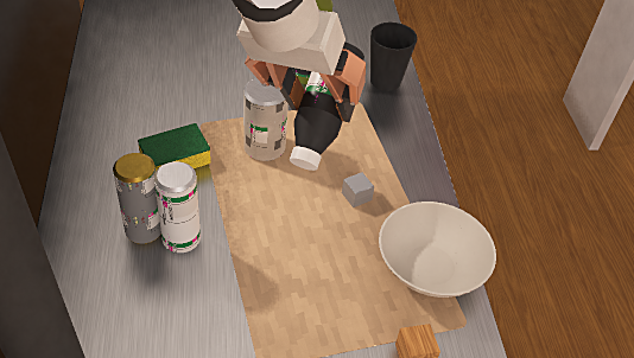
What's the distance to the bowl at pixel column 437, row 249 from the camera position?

around 101 centimeters

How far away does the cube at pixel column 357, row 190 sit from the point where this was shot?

around 103 centimeters

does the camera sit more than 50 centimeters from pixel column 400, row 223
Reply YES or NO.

YES

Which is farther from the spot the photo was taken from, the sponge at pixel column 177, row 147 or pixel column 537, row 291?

pixel column 537, row 291

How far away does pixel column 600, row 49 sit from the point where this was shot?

around 218 centimeters

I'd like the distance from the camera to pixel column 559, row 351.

around 178 centimeters

